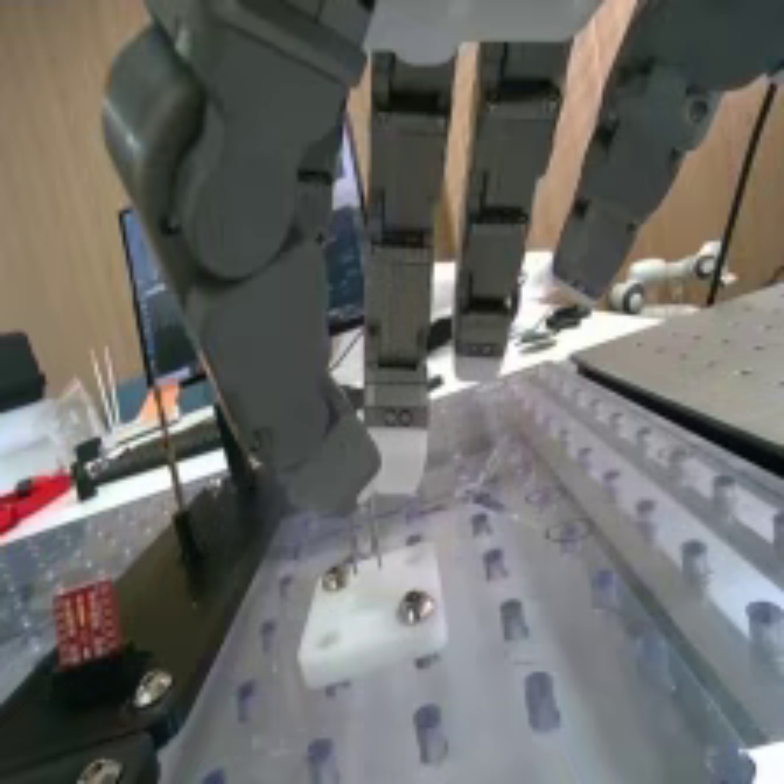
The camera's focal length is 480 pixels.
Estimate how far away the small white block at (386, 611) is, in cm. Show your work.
True size ~ 3.9 cm
Endpoints: (302, 635), (440, 597)
Size in the image = sqrt((440 - 302)**2 + (635 - 597)**2) = 143 px
Distance from the camera = focal length * true size / size in the image = 480 * 3.9 / 143 = 13.1 cm
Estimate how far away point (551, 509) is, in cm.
16.7
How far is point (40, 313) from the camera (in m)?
2.709
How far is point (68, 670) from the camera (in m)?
0.140
